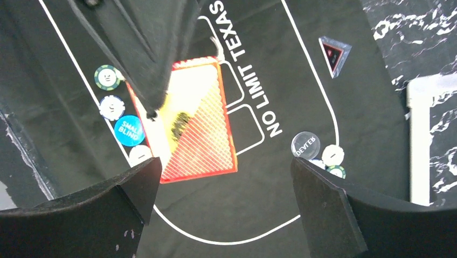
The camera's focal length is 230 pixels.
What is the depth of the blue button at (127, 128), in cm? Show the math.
Actual size ≈ 5.1 cm
Edge pixels: (123, 115), (134, 146)
Size in pixels = √((134 - 123)² + (146 - 115)²) = 33 px
Depth = focal length · actual size / size in pixels = 230 · 5.1 / 33 = 35.5 cm
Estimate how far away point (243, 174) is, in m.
0.398
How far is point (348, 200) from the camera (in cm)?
8.0
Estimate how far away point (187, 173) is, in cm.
18.4
